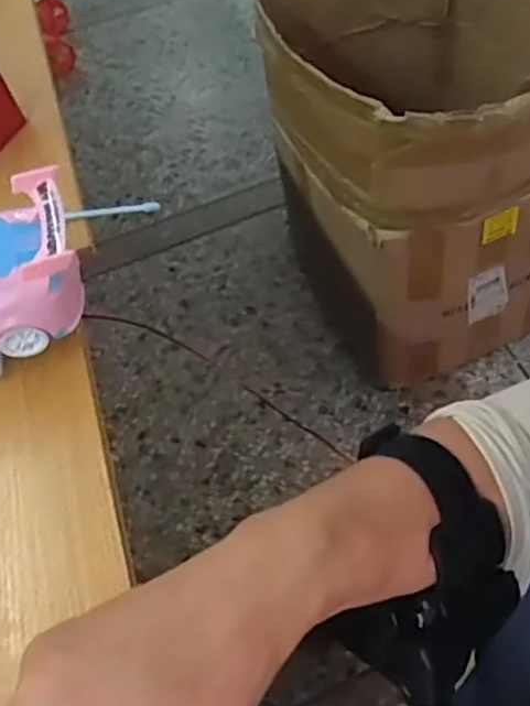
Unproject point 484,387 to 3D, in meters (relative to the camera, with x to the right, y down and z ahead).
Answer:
(0.392, 0.060, 1.222)

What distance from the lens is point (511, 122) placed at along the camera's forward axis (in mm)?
783

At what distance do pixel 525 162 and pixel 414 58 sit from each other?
41.1 centimetres

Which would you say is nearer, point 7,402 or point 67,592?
point 67,592

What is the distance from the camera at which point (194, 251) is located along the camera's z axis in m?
1.454

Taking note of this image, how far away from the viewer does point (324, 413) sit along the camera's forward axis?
1235mm

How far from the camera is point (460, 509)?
11.38 inches

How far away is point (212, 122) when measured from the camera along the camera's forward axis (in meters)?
1.596

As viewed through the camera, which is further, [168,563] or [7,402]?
[168,563]

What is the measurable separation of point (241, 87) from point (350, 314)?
0.671m

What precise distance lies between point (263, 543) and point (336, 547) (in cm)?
2.6

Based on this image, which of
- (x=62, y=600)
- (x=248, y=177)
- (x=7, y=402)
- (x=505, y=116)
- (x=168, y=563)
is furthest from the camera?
(x=248, y=177)

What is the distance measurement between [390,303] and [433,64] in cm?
48.1

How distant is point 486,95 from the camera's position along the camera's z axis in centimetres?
120.4

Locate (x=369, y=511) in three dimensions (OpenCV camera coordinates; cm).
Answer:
(4.1, 6.0, 26.9)

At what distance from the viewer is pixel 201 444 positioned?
125.3cm

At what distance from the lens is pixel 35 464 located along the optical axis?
0.428m

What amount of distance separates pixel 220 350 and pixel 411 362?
35.9cm

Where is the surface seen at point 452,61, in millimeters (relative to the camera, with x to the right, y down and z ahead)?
(327, -510, 1161)

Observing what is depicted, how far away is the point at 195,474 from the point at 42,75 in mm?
753

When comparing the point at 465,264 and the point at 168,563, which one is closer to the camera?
the point at 465,264

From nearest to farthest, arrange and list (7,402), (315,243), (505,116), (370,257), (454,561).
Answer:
1. (454,561)
2. (7,402)
3. (505,116)
4. (370,257)
5. (315,243)

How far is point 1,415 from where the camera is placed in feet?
1.469
